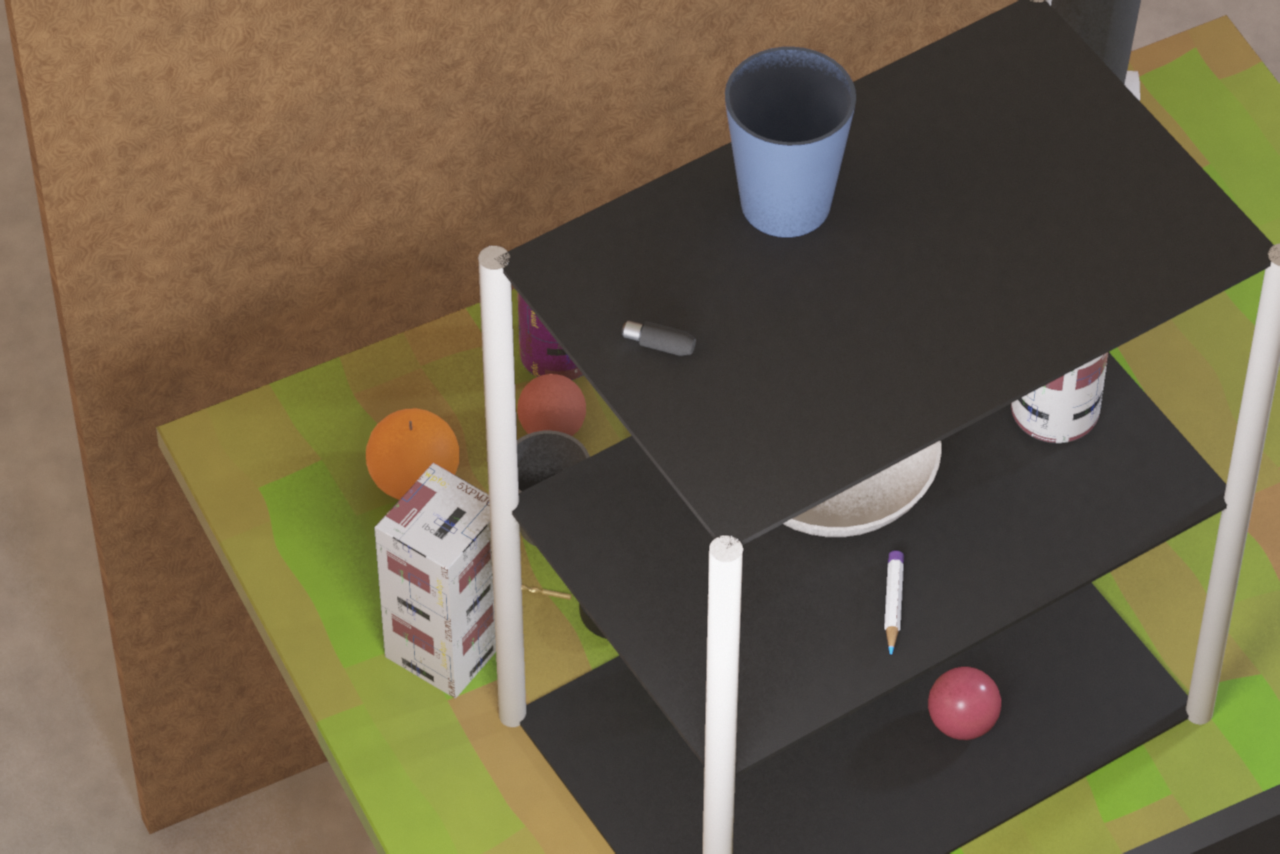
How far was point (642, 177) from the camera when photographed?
409.6 centimetres

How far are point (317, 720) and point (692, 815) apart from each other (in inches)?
12.18

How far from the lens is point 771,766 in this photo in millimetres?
3487

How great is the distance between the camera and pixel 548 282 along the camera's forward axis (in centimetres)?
304.8

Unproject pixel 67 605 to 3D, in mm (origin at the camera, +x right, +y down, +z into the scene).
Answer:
(-606, 189, 4712)

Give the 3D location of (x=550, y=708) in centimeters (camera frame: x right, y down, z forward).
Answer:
(-7.1, 22.2, 351.9)

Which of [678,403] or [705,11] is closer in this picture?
[678,403]

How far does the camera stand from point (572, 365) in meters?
3.699

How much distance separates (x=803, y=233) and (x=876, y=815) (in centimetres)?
58.7

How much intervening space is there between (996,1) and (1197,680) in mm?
903

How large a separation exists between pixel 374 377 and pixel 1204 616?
29.46 inches

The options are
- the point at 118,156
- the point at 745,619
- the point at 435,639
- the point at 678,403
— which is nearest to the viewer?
the point at 678,403

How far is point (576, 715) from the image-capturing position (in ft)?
11.534

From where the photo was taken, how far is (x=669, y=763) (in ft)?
11.446

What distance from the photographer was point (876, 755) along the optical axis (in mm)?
3493

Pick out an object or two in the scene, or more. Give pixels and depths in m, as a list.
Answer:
- cup [788,136]: 3.083 m
- ball [551,405]: 3.639 m

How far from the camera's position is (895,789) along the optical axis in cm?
347.5
